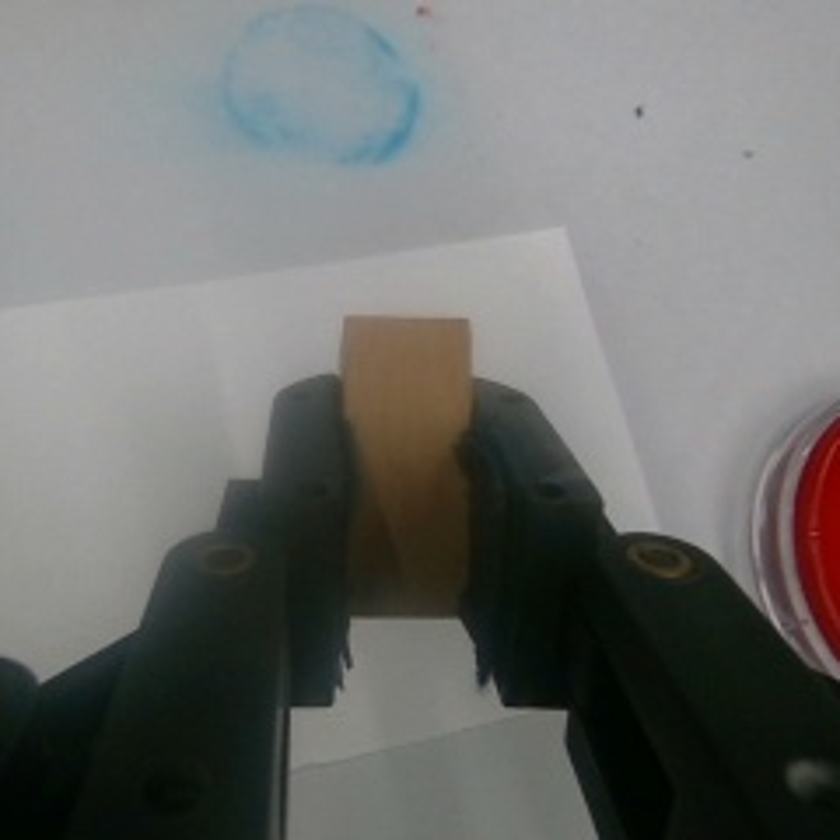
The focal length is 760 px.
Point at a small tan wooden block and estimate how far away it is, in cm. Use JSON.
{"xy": [404, 355], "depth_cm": 10.0}
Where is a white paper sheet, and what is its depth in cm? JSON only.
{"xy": [103, 393], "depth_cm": 16.0}
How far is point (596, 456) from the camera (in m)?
0.170
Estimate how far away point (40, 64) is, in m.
0.177
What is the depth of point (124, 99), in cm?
17.8
